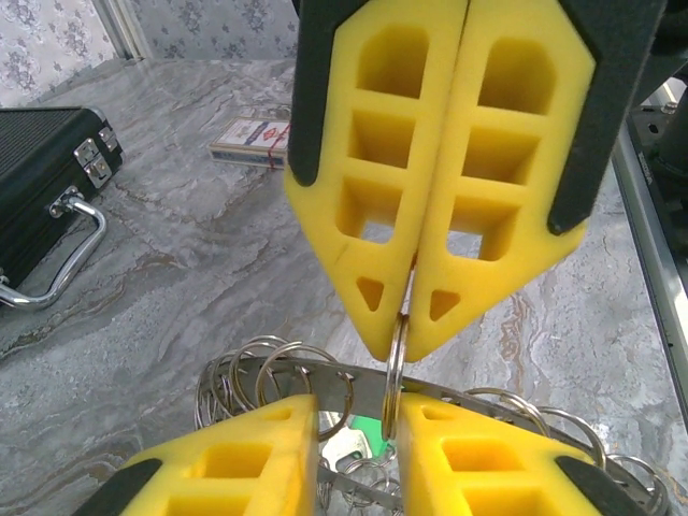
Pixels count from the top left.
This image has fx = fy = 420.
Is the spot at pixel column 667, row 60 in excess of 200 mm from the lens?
no
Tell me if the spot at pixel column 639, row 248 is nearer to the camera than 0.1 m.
no
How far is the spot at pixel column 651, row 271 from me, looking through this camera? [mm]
282 mm
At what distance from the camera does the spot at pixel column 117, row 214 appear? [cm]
38.2 cm
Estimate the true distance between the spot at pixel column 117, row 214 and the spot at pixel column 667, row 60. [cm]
40.3 cm
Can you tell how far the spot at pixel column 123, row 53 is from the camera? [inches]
28.8 in
